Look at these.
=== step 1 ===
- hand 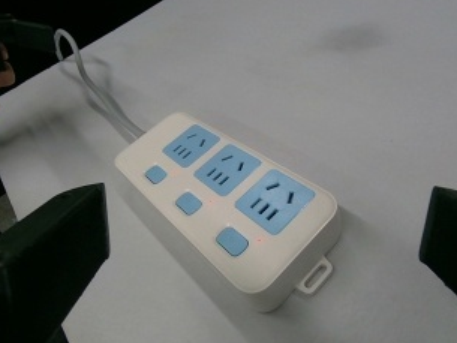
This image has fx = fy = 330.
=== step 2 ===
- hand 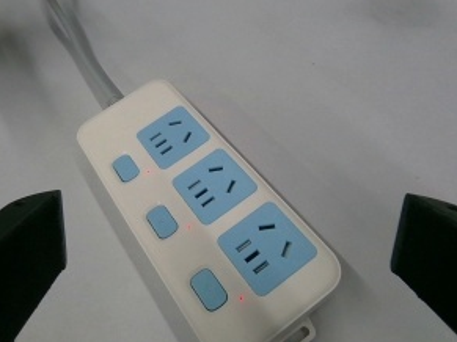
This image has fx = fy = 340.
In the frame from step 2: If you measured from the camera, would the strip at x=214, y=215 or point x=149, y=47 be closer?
The strip at x=214, y=215.
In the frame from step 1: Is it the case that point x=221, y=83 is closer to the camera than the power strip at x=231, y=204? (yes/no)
No.
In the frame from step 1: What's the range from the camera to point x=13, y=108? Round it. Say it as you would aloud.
Forty-six centimetres.
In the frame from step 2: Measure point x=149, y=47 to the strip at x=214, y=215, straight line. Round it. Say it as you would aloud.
Eighteen centimetres.
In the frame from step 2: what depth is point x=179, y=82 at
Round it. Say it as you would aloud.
Twenty-six centimetres.
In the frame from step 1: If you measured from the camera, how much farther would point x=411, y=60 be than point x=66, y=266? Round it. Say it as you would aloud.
Nineteen centimetres.
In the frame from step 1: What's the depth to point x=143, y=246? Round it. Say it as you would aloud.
Twenty-three centimetres.
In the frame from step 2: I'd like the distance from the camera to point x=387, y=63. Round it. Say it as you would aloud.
Twenty-four centimetres.
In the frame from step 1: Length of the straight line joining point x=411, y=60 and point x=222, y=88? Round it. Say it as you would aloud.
Seventeen centimetres.
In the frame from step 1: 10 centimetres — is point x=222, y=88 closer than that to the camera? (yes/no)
No.
